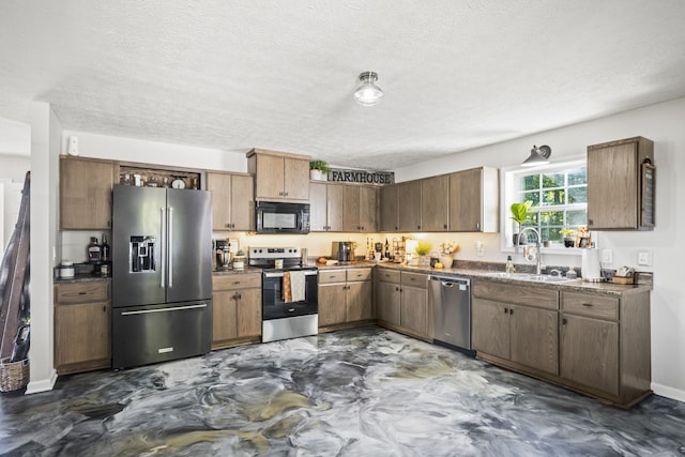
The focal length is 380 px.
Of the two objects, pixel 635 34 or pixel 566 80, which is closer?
pixel 635 34

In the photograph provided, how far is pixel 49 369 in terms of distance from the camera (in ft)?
10.8

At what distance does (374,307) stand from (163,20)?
14.4 feet

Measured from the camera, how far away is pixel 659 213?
3.22 m

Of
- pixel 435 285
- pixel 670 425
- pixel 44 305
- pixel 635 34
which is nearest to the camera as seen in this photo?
pixel 635 34

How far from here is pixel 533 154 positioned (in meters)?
3.72

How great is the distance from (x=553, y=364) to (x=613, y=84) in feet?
7.54

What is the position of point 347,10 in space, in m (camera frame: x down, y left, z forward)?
(-1.07, -0.02, 1.88)

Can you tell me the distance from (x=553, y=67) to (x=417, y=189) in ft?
9.39

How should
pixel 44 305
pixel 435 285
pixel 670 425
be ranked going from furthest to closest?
1. pixel 435 285
2. pixel 44 305
3. pixel 670 425

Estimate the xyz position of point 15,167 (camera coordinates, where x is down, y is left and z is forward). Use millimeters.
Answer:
(-852, 4564, 5355)

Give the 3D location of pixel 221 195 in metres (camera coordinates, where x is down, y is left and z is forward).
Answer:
(-0.40, 1.48, 4.67)

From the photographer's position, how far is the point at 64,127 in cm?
399

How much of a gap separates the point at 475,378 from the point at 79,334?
3.72m

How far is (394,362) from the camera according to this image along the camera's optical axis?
395 cm

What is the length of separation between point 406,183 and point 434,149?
2.46ft

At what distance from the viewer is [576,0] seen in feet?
5.93

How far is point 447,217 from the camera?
4.88m

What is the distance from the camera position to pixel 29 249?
3.52 metres

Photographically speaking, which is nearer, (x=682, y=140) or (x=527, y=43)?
(x=527, y=43)

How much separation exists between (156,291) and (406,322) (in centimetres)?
298

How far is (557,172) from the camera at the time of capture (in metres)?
4.13

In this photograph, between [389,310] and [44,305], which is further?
[389,310]
